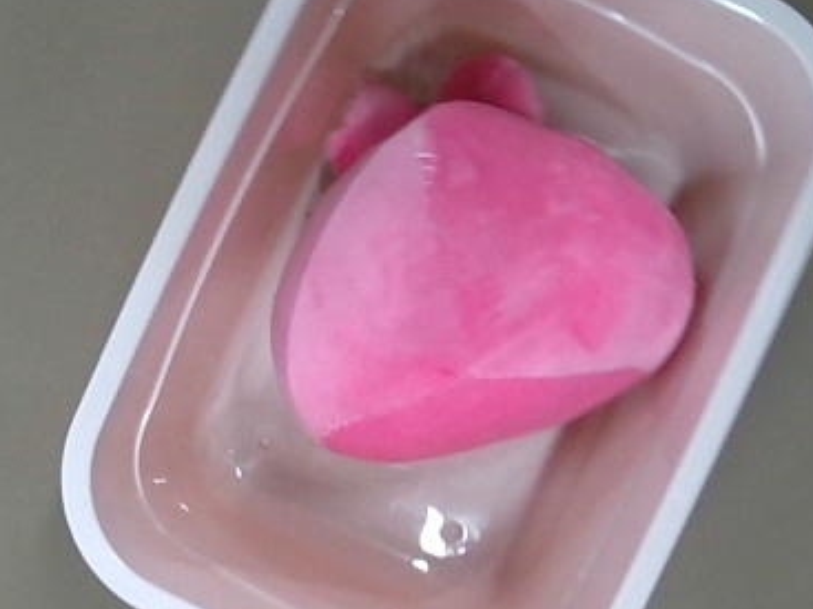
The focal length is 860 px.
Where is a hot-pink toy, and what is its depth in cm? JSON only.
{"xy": [486, 277], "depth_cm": 32.8}
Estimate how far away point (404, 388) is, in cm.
33.5
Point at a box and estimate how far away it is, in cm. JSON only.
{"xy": [397, 592], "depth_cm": 44.7}
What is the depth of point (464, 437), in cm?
35.7
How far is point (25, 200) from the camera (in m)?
0.49
